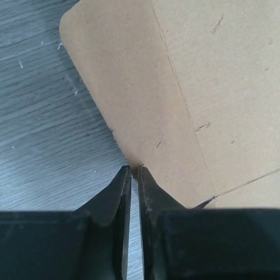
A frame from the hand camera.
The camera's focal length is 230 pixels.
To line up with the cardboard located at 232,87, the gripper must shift right.
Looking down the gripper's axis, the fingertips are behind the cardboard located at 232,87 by 2.0 inches.
